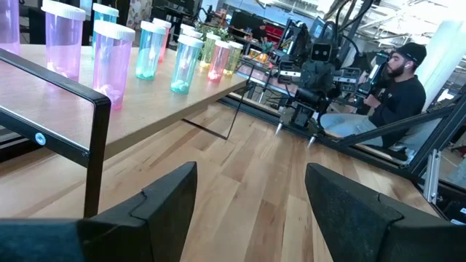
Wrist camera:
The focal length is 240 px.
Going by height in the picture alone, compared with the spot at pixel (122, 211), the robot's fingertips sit higher.
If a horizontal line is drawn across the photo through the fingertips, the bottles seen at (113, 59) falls above it.
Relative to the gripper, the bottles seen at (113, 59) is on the left.
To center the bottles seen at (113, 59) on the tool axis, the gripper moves 0.097 m left and 0.048 m up.
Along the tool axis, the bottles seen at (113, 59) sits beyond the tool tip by 0.078 m.
